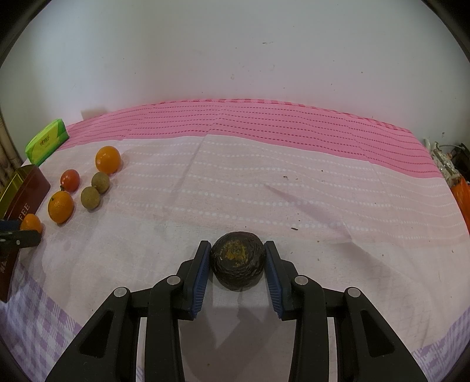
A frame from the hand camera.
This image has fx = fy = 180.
How far should the jaws open to grab the dark avocado seen at 237,255? Measure in metres. Number only.
=> 0.034
So how far is the brown-green fruit seen at 100,181 from the dark avocado seen at 237,255? Measure in metres. Number only.
=> 0.164
